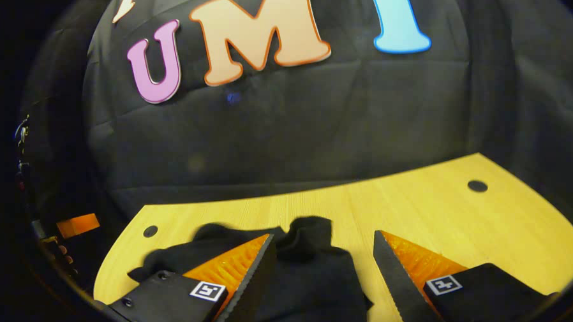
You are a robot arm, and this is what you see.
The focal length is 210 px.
How far is the black garment at x=308, y=293 from me, looking through this camera? If it isn't there, say absent. Answer: 24.3 centimetres
Where in the image can you see a yellow wooden tabletop? If it isn't there, say absent. Answer: x=423, y=210
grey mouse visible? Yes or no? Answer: no
